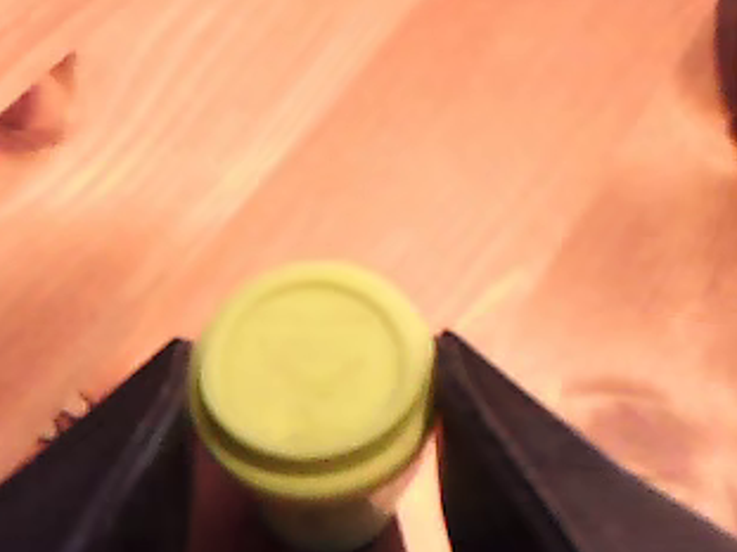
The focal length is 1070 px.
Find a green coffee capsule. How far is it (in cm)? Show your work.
Position in the image: (311, 389)
Endpoints: (240, 292), (399, 487)
Span in the image = sqrt((399 - 240)^2 + (487 - 292)^2) = 252 px
Physical span ≈ 2.9 cm
Distance from the camera = focal length * physical span / span in the image = 1070 * 2.9 / 252 = 12.3 cm
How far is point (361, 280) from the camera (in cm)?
13.1
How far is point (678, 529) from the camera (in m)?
0.09
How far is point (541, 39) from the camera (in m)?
0.21
